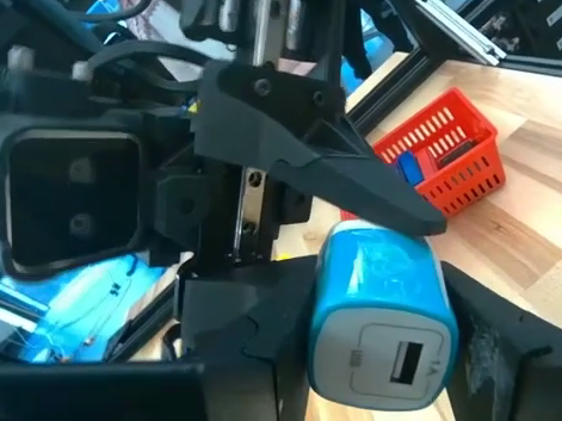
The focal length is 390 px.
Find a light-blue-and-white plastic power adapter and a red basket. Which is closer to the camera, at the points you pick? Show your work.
Light-blue-and-white plastic power adapter: at (382, 348), depth: about 7.2 cm
Red basket: at (449, 123), depth: about 39.6 cm
Compare the depths: 7.2 < 39.6
Closer to the camera: light-blue-and-white plastic power adapter
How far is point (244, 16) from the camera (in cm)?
13.9
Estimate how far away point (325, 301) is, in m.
0.072
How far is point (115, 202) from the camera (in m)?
0.131
